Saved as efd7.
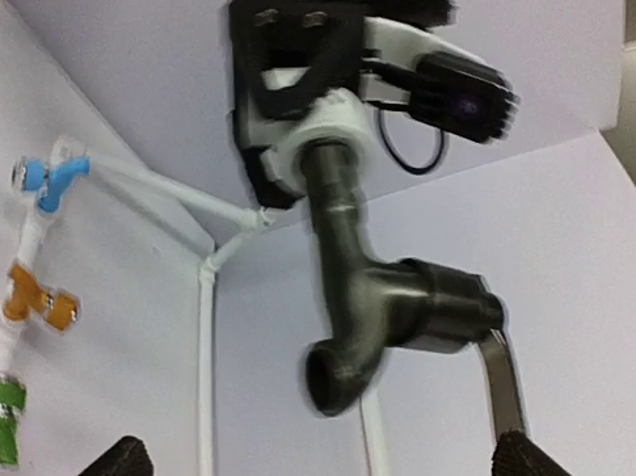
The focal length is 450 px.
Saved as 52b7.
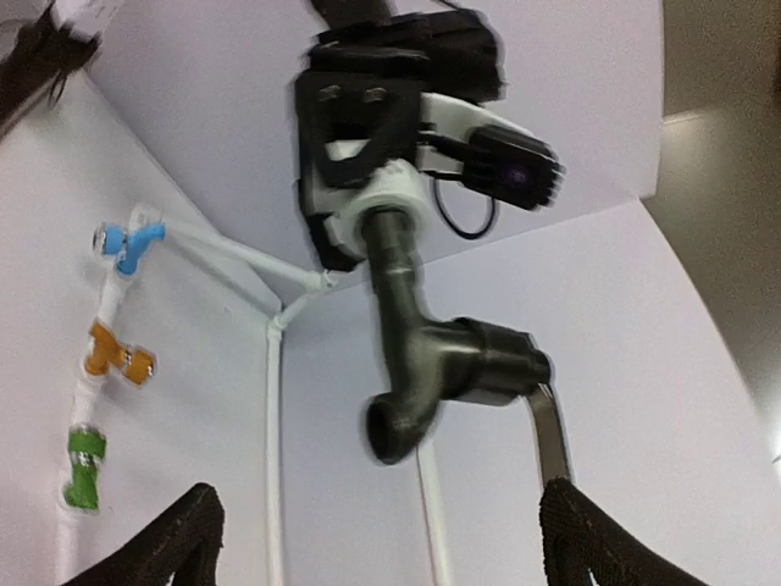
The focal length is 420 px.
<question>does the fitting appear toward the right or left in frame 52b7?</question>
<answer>left</answer>
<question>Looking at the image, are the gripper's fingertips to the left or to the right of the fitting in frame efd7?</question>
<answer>right</answer>
